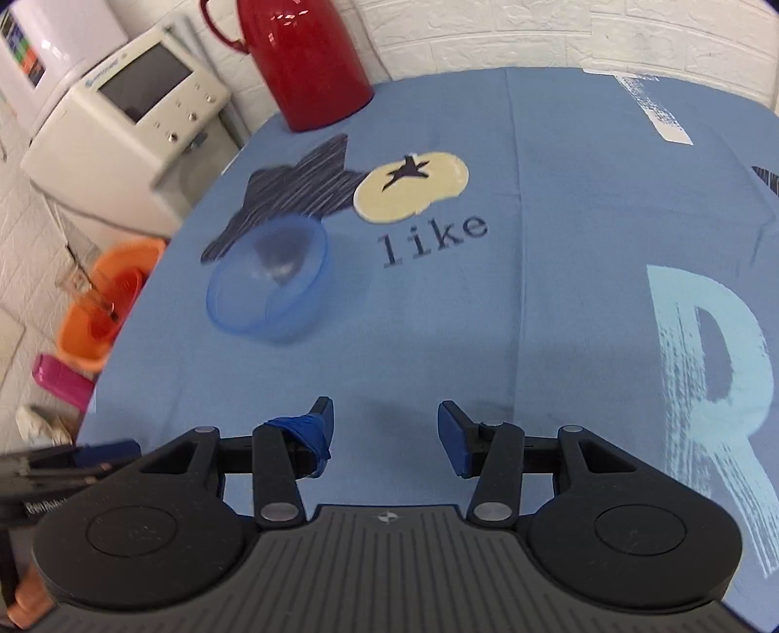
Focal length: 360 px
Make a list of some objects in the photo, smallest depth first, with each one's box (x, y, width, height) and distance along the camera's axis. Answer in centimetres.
1. blue translucent bowl: [206, 215, 126, 125]; 29.8 cm
2. red pitcher: [200, 0, 173, 131]; 37.0 cm
3. white machine with screen: [22, 28, 216, 220]; 38.9 cm
4. orange plastic bowl: [56, 238, 111, 135]; 56.7 cm

